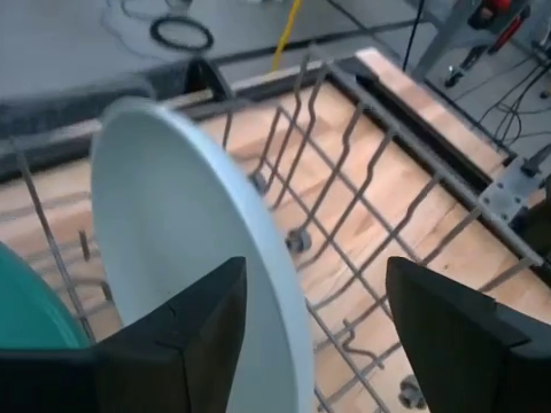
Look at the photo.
[request] At what distance from the camera does pixel column 183, row 94 appear?
[reply] 46.0 cm
[request] At what distance from the camera does pixel column 202, row 88 appear?
[reply] 46.7 cm
[request] At what distance from the camera does pixel column 437, row 18 appear?
[reply] 204.4 cm
[request] At what distance from the camera does pixel column 312, row 155 appear?
[reply] 47.5 cm
[request] At what distance from the camera does pixel column 4, row 241 appear?
[reply] 29.5 cm
[request] At what distance from the camera does pixel column 226, row 386 appear?
[reply] 8.5 cm
